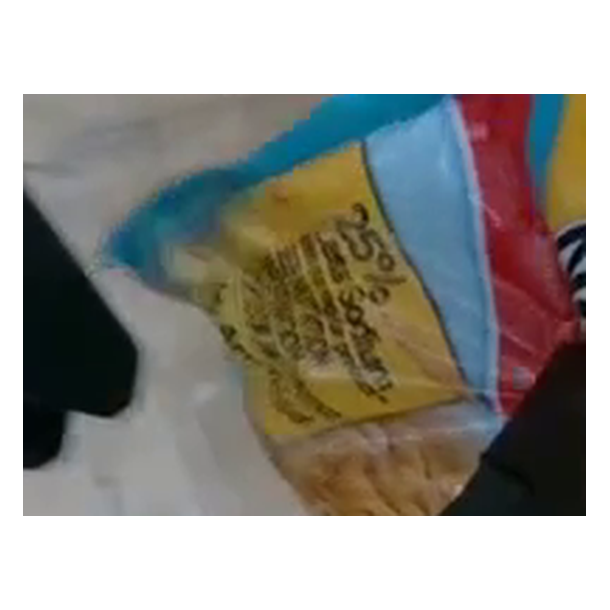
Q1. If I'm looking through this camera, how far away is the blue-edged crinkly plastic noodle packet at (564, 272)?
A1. 10.2 cm.

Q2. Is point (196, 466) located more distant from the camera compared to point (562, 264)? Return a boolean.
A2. True

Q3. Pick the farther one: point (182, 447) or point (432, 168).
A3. Point (182, 447).

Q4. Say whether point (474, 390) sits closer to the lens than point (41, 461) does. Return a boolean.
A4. True

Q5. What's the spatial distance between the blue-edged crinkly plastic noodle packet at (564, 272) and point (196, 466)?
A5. 21.5 cm.

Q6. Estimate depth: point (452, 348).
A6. 11.3 cm.

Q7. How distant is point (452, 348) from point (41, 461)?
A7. 6.1 cm.

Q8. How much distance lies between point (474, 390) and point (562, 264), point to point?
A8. 2.0 cm.

